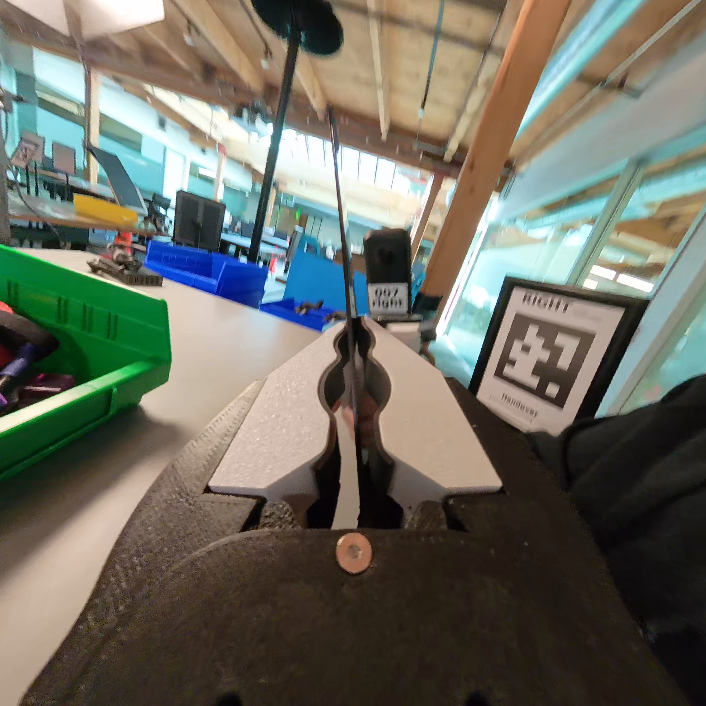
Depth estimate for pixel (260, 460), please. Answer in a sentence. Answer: The camera depth at pixel (260, 460) is 7 centimetres.
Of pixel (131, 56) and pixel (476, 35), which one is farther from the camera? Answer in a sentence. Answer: In terms of distance to the camera, between pixel (476, 35) and pixel (131, 56) the larger belongs to pixel (131, 56).
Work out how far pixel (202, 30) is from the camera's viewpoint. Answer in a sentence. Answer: The camera sees pixel (202, 30) at a depth of 394 centimetres.
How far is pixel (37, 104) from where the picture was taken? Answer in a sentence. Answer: Pixel (37, 104) is at a depth of 461 centimetres.
